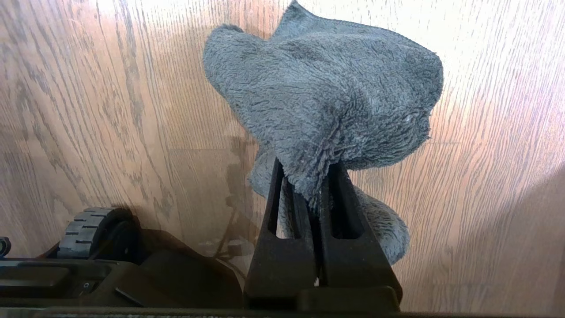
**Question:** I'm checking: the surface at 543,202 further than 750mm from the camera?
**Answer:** no

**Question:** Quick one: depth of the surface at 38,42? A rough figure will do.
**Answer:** 441mm

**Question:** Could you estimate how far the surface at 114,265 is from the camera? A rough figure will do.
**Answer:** 370mm

